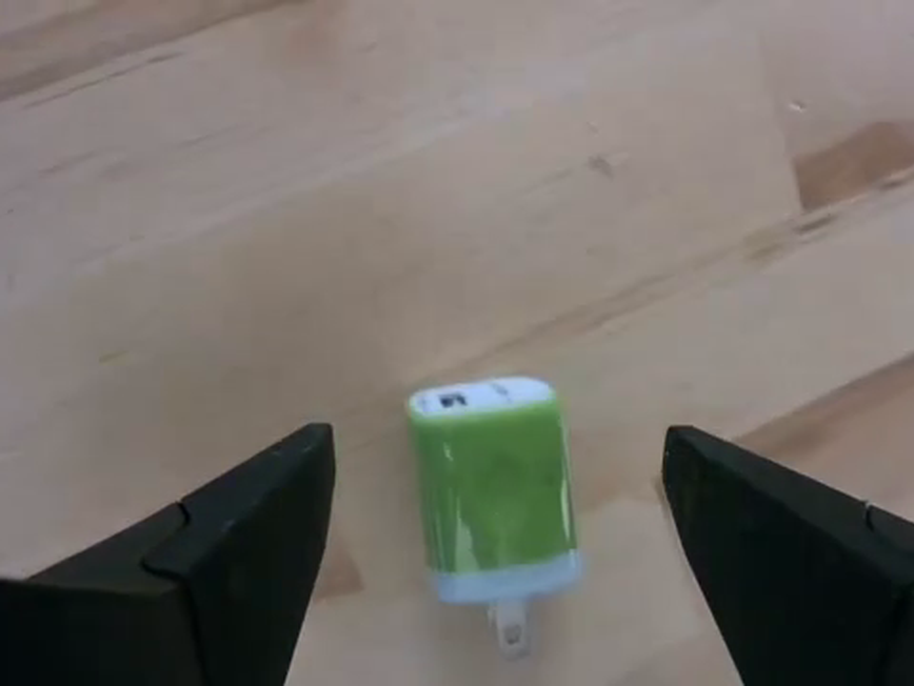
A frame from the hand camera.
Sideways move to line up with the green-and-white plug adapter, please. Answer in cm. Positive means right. -0.1
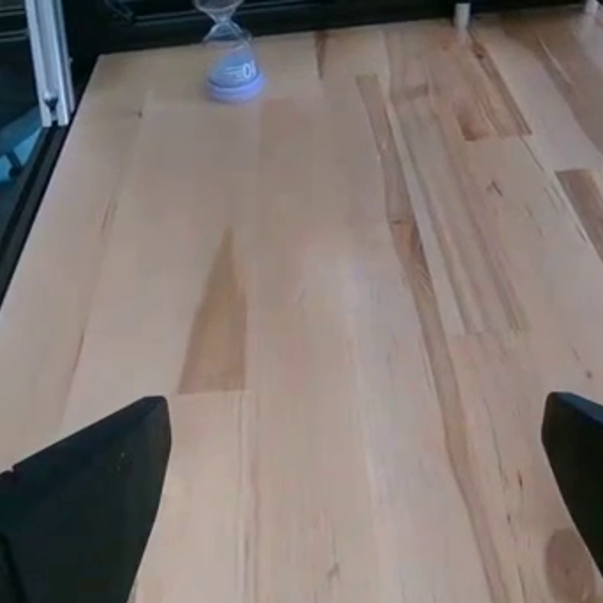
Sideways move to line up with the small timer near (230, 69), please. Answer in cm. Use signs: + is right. -7.2
